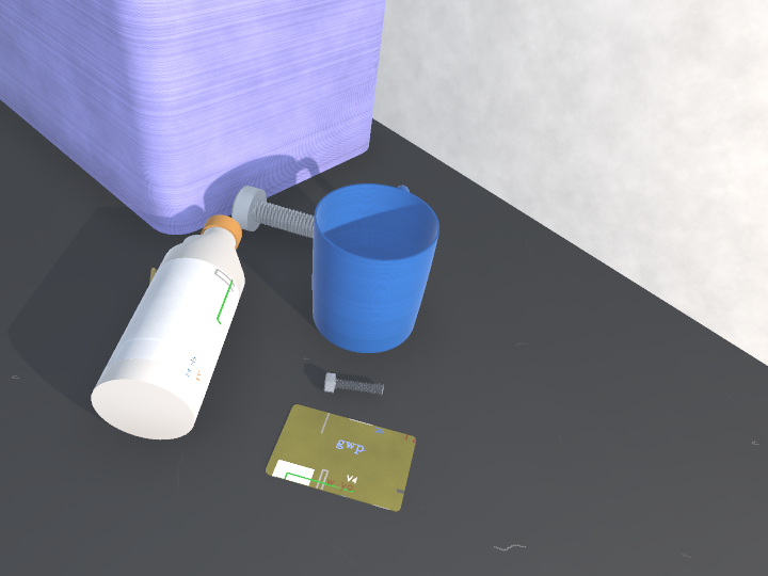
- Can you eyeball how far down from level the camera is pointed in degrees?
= 43
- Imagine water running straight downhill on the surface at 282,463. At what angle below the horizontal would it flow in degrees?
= 0
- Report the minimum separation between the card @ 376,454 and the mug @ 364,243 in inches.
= 2.3
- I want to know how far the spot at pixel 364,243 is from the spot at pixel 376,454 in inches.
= 6.7
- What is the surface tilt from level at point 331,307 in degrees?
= 88
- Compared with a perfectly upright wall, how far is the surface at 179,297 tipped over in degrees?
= 84
